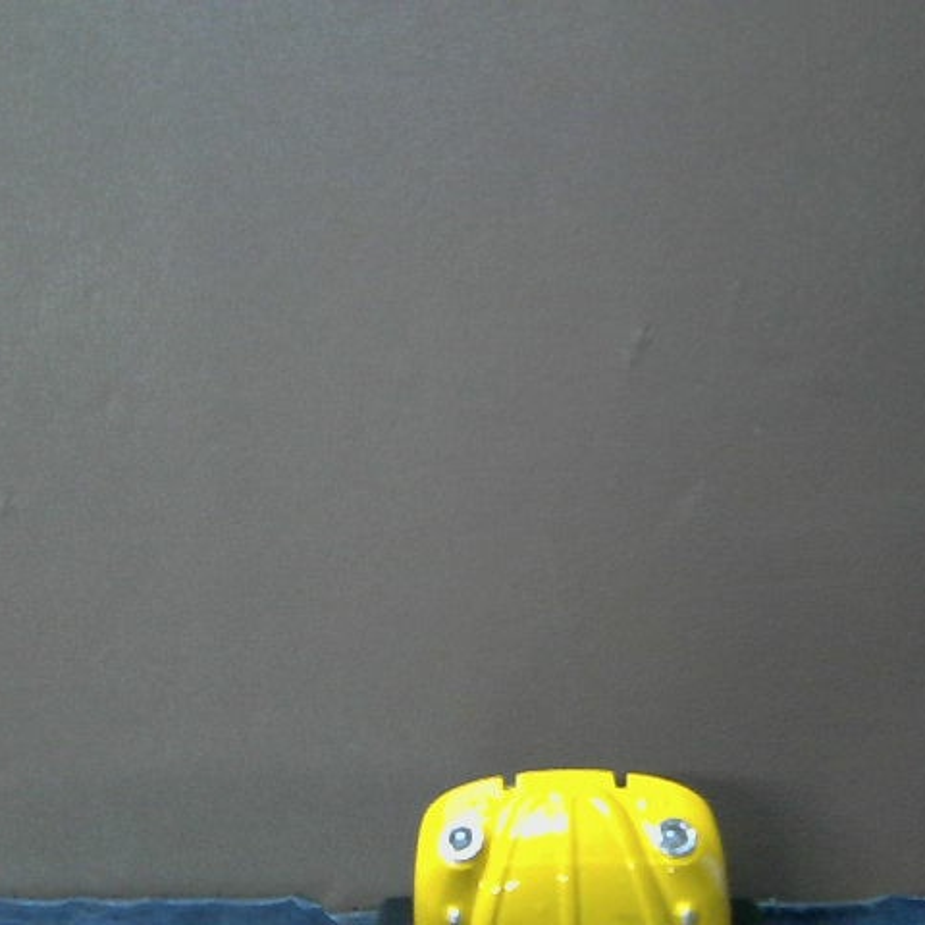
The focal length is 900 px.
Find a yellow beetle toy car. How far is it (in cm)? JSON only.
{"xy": [542, 846], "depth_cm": 12.6}
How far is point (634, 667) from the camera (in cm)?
16.8
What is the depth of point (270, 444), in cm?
17.3
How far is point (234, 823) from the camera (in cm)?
17.2
